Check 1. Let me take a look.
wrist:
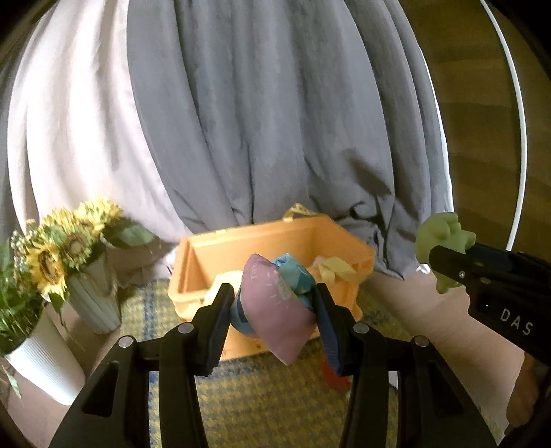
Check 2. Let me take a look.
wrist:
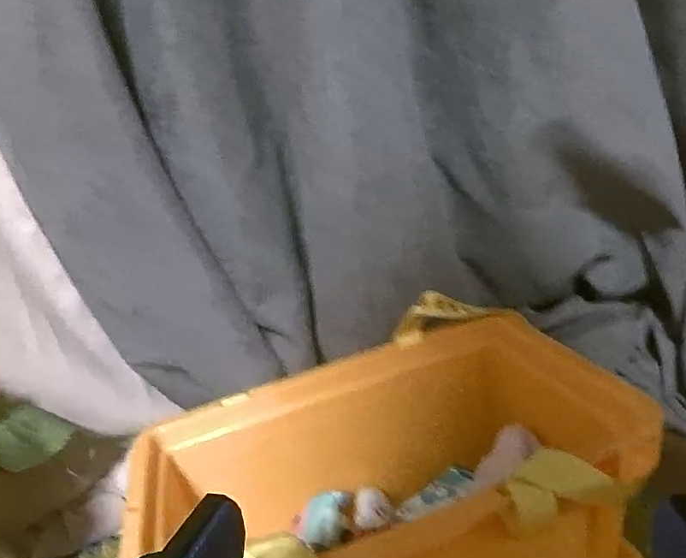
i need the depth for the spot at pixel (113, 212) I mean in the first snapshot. ~326 millimeters
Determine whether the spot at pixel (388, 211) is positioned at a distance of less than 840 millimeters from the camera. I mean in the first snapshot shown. yes
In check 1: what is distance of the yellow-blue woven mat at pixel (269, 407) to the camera ~211 millimeters
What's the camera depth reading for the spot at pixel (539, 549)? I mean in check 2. ~236 millimeters
